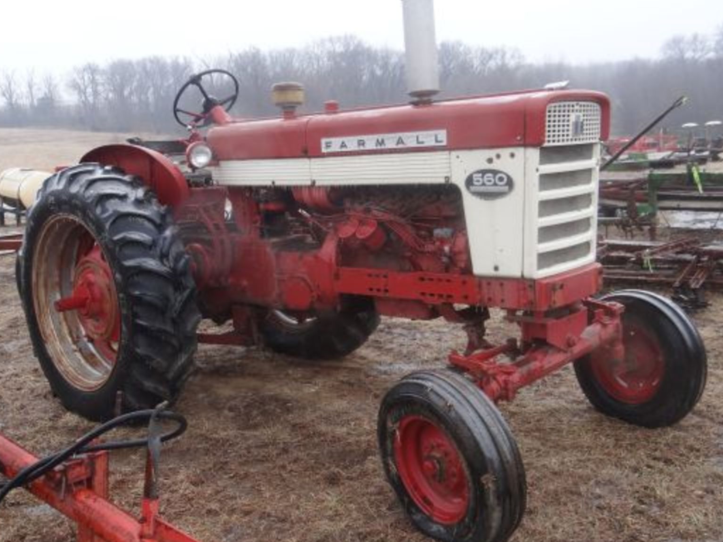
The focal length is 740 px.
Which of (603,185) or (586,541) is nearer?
(586,541)

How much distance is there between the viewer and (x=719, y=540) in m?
2.66

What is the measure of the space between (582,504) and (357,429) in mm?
1210

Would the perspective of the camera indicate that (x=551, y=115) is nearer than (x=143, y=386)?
Yes

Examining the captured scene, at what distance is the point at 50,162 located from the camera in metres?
33.8

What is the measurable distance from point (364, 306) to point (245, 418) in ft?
2.87

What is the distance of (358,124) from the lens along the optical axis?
10.9ft

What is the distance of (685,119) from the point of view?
190 ft

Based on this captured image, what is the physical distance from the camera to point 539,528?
9.08ft

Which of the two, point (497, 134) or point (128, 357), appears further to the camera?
point (128, 357)

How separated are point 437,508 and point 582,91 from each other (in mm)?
1712

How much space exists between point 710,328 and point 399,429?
340 cm

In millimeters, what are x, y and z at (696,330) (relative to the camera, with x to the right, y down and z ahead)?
(1581, 278, 3479)

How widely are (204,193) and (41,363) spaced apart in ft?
4.38

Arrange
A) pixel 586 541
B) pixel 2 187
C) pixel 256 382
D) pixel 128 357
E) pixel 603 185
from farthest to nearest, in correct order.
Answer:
pixel 2 187
pixel 603 185
pixel 256 382
pixel 128 357
pixel 586 541

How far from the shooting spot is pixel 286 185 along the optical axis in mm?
3753

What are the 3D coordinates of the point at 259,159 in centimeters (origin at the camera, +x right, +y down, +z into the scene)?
(-53, -59, 384)

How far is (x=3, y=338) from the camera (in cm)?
575

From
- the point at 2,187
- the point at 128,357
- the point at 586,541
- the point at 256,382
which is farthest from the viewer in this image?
the point at 2,187

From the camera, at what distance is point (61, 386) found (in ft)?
13.3

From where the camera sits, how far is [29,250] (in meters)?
4.19

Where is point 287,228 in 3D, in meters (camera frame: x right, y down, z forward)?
(-0.42, -0.24, 4.15)

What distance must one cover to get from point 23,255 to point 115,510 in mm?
2622
